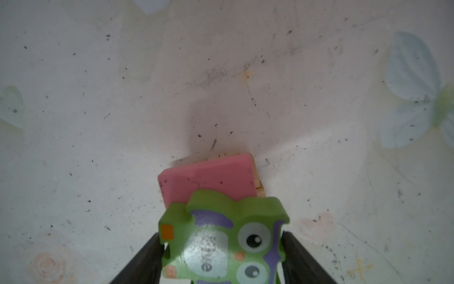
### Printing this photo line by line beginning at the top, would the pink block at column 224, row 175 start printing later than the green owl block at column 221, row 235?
No

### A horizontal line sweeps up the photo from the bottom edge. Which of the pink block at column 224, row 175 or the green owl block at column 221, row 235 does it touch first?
The green owl block

